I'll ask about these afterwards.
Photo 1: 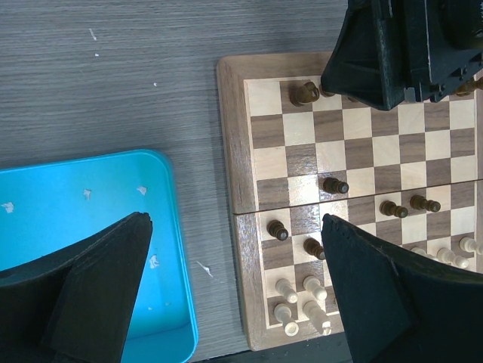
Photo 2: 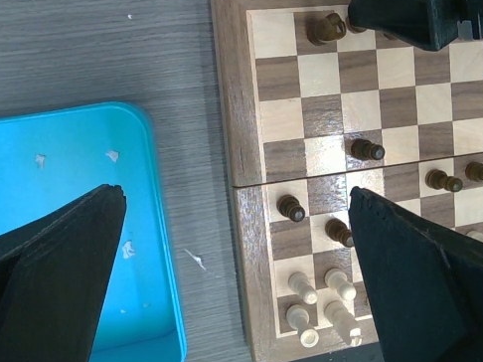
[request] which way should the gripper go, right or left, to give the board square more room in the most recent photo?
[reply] left
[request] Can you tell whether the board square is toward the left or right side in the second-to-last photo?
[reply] right
